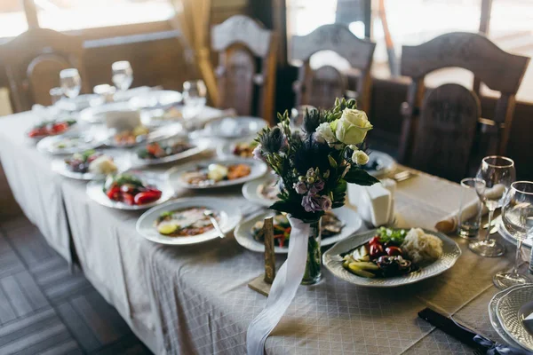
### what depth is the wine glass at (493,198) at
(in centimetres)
148.9cm

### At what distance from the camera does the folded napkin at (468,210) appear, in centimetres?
156.9cm

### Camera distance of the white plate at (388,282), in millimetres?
1369mm

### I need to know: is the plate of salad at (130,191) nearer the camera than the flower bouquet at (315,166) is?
no

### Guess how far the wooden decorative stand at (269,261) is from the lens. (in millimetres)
1439mm

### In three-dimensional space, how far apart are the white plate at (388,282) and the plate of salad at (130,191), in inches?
29.2in

